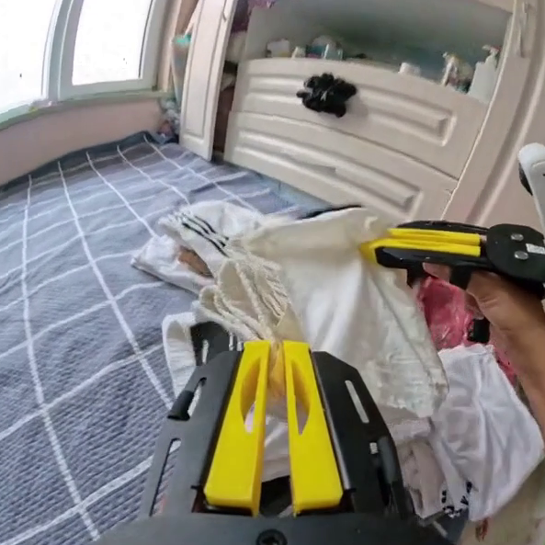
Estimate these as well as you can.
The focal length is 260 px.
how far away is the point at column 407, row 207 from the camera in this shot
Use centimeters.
approximately 67.6 centimeters
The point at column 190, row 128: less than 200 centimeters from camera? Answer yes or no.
yes
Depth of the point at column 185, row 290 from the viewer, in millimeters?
approximately 494 millimeters
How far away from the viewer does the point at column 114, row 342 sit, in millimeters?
approximately 384 millimeters
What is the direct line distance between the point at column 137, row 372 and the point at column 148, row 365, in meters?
approximately 0.022 meters
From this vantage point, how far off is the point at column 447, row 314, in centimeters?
approximately 43.9 centimeters
